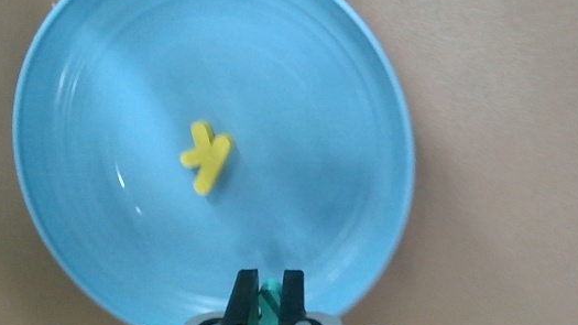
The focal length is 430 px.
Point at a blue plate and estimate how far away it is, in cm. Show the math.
Location: (184, 32)
Endpoints: (15, 162), (405, 106)
Size in pixels = sqrt((405 - 15)^2 + (162 - 106)^2) = 394 px
Actual size ≈ 19.5 cm
Depth = focal length * actual size / size in pixels = 430 * 19.5 / 394 = 21.3 cm
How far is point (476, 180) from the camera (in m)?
0.208
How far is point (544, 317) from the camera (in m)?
0.215
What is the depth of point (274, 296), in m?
0.159
